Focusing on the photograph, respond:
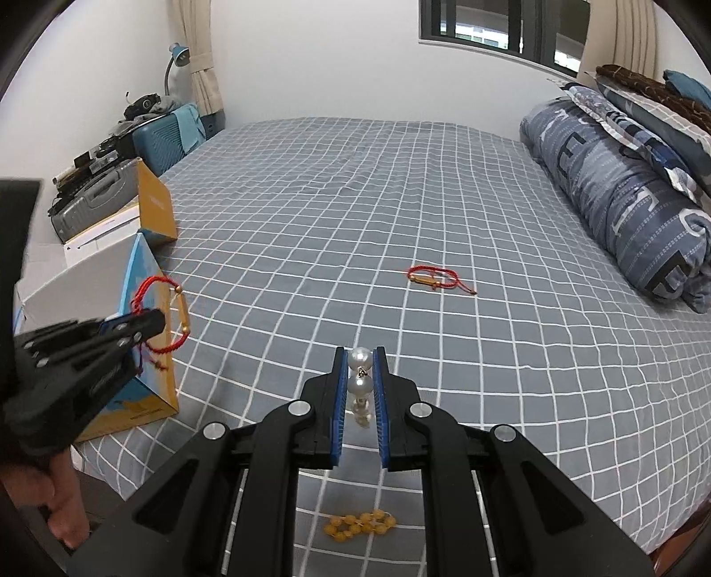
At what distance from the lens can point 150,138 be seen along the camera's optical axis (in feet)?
2.419

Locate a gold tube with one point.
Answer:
[184, 312]

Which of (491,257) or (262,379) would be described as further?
(491,257)

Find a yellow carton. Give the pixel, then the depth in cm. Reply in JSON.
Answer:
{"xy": [153, 208], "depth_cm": 35.6}

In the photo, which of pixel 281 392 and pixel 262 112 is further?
pixel 262 112

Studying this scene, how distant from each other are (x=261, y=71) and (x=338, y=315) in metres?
1.251

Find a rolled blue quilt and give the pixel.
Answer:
(622, 199)

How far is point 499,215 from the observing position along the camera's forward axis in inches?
22.37

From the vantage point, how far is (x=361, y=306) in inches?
14.11

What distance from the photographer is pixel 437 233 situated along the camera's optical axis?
505 mm

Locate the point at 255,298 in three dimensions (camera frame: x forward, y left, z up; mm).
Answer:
(365, 151, -13)

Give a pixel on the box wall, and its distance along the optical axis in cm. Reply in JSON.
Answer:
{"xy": [147, 377], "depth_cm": 20.3}

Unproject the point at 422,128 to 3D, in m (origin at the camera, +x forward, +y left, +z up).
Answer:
(0.931, -0.236, 0.636)

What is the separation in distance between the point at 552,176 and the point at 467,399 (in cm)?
88.2

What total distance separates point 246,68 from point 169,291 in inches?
46.47

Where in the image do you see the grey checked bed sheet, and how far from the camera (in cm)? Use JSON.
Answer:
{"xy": [355, 199], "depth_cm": 59.8}

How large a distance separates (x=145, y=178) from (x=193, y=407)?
36.3cm

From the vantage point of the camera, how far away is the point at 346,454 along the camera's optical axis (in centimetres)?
22.4

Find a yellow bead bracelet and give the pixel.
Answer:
[360, 523]

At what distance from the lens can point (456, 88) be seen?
0.839 meters

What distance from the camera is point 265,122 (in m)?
1.047

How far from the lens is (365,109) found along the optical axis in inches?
38.82

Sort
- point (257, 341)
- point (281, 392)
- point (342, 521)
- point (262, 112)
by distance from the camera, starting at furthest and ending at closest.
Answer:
point (262, 112)
point (257, 341)
point (281, 392)
point (342, 521)
